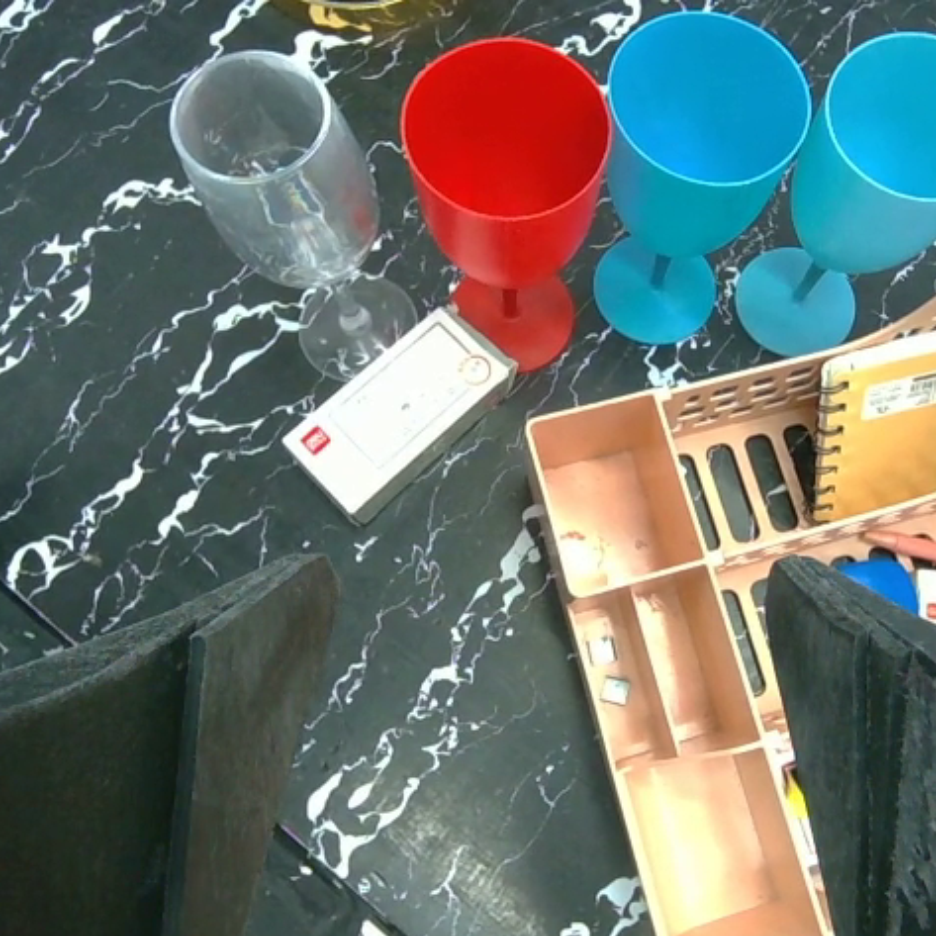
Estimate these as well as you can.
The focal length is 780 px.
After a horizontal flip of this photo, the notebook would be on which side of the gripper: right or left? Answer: left
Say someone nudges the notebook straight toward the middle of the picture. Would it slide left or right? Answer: left
